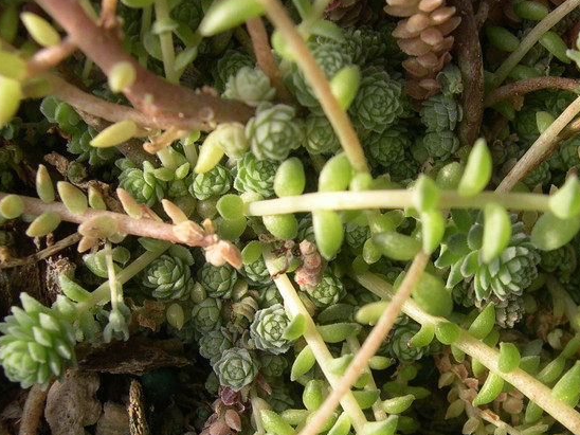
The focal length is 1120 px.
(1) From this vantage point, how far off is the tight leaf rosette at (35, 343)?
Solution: 18.9 centimetres
